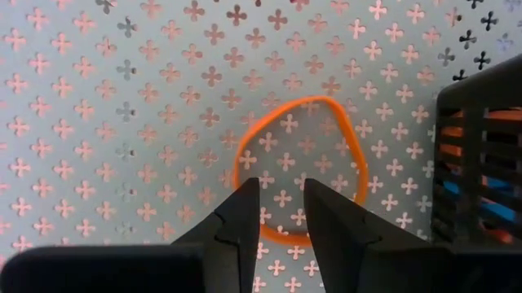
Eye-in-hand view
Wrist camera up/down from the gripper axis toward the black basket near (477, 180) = up
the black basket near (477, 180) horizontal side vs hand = right
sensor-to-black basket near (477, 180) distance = 8.9 cm
